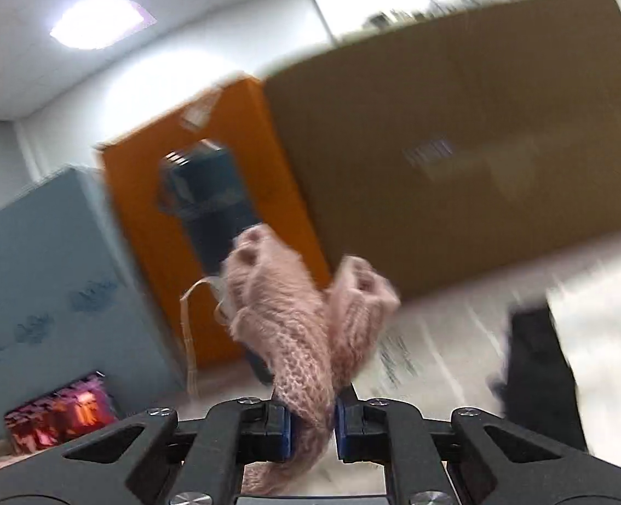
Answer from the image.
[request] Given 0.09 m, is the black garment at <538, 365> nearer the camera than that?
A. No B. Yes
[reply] A. No
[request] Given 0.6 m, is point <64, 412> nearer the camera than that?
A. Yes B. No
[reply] A. Yes
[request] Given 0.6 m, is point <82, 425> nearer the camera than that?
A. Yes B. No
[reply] A. Yes
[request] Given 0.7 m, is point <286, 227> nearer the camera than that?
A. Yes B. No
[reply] A. Yes
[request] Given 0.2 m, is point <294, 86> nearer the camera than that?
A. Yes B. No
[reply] B. No
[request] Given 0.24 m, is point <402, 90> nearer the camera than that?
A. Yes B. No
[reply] B. No
